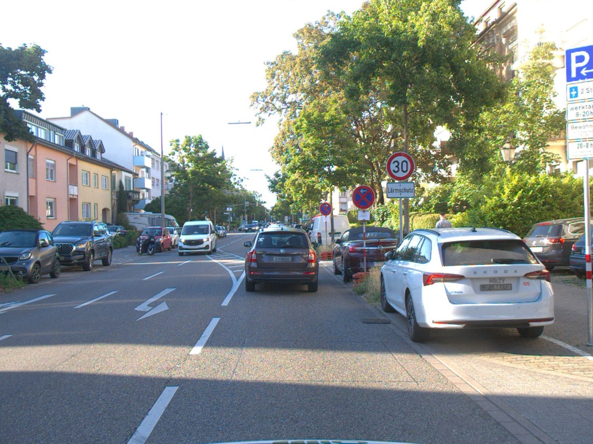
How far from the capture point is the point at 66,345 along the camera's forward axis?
25.5 ft

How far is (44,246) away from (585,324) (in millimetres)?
15255

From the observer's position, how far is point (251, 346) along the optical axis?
7802mm

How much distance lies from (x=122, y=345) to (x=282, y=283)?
594 cm

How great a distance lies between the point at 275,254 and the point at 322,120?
1603 centimetres

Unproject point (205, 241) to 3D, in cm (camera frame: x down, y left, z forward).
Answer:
(100, 493, 3244)

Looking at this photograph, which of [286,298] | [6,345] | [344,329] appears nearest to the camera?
[6,345]

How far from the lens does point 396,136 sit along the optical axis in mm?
38119

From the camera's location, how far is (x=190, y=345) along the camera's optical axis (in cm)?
769

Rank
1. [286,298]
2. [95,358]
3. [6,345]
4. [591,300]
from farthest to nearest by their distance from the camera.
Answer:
[286,298] > [591,300] > [6,345] > [95,358]

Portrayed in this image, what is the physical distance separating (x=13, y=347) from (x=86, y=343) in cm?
93

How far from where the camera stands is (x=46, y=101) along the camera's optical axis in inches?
667

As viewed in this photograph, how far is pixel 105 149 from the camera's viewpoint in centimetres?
7813

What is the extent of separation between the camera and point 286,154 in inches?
1362

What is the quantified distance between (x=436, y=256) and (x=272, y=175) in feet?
237

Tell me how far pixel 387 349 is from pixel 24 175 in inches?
1685

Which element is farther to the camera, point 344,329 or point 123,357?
point 344,329

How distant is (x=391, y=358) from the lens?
23.3 ft

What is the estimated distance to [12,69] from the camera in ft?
50.3

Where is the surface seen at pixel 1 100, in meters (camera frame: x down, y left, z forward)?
(-3.36, 8.54, 17.17)

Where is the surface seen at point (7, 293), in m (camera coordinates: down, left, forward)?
(1.75, 7.42, 15.31)

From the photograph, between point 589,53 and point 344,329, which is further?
point 344,329

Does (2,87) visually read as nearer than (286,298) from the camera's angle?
No
